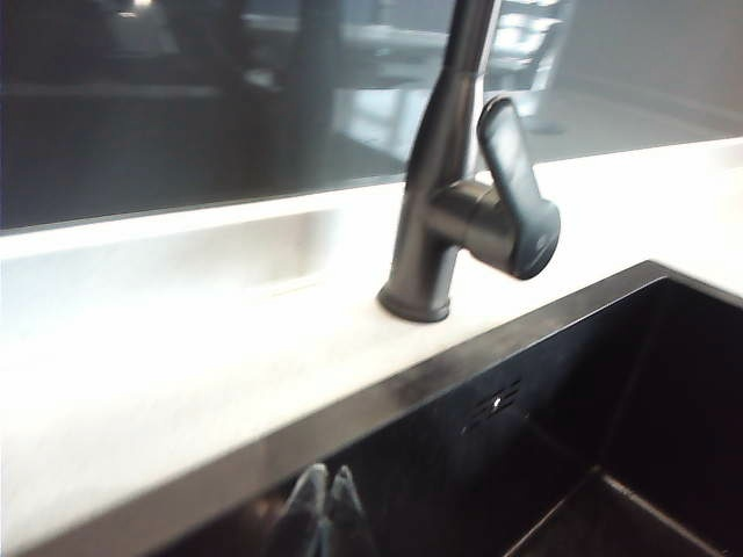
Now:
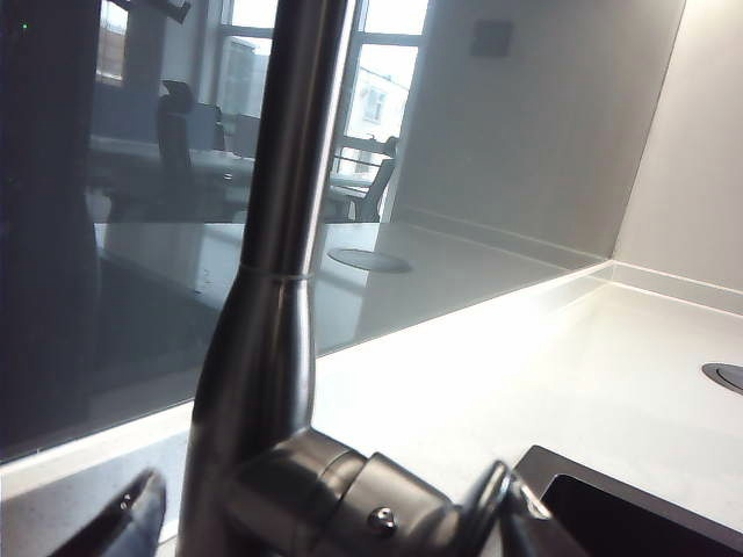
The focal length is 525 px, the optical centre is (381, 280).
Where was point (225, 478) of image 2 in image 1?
[424, 200]
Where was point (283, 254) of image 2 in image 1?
[469, 57]
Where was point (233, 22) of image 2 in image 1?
out of view
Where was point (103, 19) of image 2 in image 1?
out of view
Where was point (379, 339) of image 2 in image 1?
hidden
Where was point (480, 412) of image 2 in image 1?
[605, 238]
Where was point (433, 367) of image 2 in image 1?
[568, 201]
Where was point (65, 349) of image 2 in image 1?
[325, 131]
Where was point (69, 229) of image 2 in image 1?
[332, 49]
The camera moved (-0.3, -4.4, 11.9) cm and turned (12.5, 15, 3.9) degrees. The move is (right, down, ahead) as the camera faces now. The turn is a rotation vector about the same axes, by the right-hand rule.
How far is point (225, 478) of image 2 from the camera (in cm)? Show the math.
Match in image 1: (424, 200)
Lens distortion: small
Without the rotation = (424, 200) rotated by (-12.5, -15, -3.9) degrees = (284, 317)
Parallax in y = 317 - 478 = -161 px
Pixels from centre = 317 - 280 = 37 px
Depth = (focal length * move down - pixels from centre * move ahead) / parallax = (525 * (-4.4) - 37 * 11.9) / (-161) = (-2310 - 440.3) / (-161) = -2750.3 / (-161) = 17.1 cm
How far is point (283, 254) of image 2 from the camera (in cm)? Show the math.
Match in image 1: (469, 57)
Lens distortion: small
Without the rotation = (469, 57) rotated by (-12.5, -15, -3.9) degrees = (318, 183)
Parallax in y = 183 - 254 = -71 px
Pixels from centre = 183 - 280 = -97 px
Depth = (focal length * move down - pixels from centre * move ahead) / parallax = (525 * (-4.4) - (-97) * 11.9) / (-71) = (-2310 - (-1154.3)) / (-71) = -1155.7 / (-71) = 16.3 cm
